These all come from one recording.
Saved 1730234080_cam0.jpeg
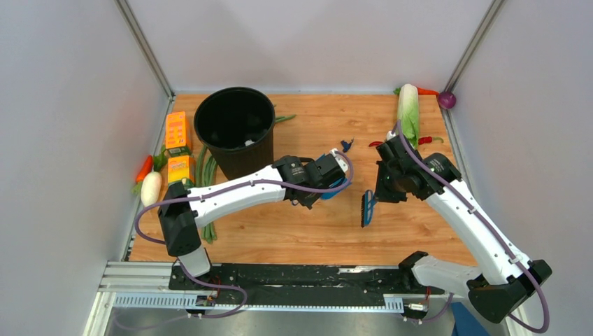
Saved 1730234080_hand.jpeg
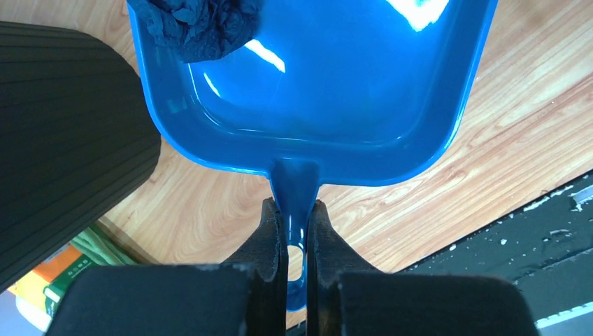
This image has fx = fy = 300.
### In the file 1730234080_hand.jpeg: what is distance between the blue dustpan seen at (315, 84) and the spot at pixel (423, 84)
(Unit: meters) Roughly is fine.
0.04

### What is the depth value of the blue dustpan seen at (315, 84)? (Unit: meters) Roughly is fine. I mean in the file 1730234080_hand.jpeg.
0.12

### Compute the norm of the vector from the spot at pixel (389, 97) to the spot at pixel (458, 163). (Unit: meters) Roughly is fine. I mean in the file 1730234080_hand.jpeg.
0.18

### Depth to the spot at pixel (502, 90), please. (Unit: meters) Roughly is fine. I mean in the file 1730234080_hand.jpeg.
0.23

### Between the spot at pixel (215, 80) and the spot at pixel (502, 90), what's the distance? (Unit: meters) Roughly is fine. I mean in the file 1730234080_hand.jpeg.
0.22

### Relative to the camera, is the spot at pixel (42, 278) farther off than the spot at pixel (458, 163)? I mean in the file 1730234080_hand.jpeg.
yes

